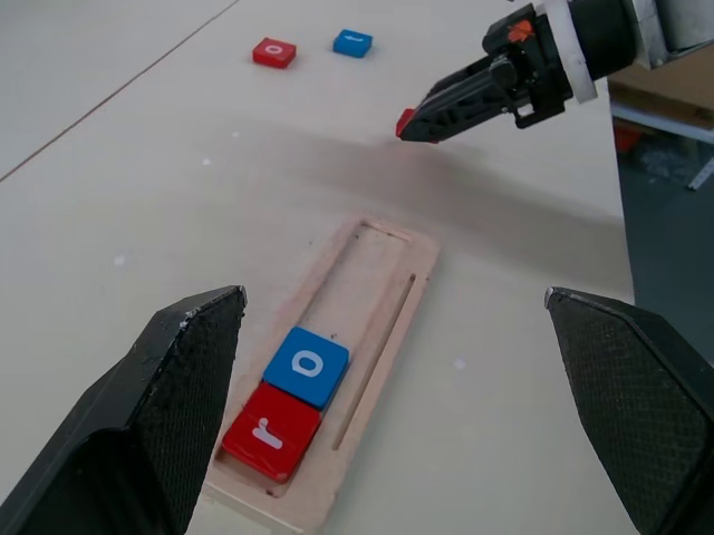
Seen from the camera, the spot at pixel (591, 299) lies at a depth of 8.6 centimeters.
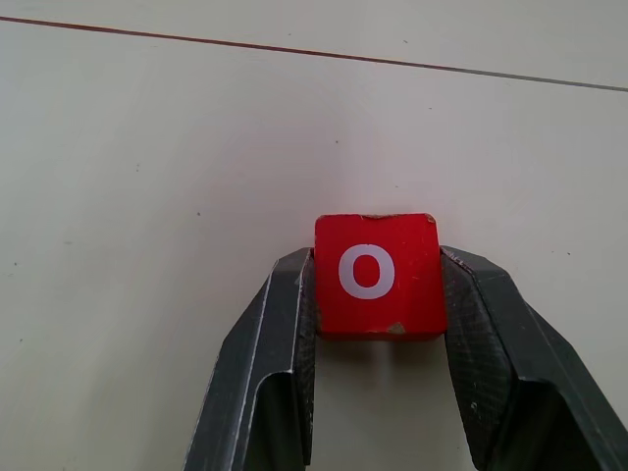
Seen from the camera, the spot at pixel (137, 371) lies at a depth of 9.3 centimeters.
